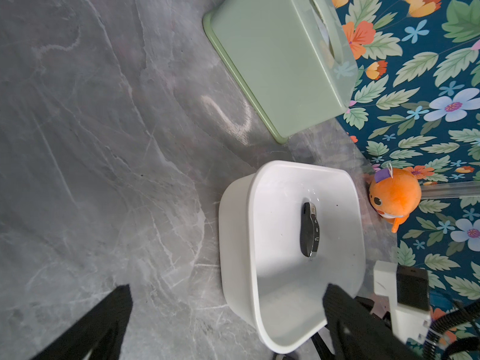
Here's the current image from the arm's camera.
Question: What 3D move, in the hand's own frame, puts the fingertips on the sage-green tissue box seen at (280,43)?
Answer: Right 53 millimetres / up 115 millimetres / forward 197 millimetres.

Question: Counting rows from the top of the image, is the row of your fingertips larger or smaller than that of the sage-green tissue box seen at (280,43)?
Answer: Larger.

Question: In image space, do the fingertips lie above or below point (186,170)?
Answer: Below.

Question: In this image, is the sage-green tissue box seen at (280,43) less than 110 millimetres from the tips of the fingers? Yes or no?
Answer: No.

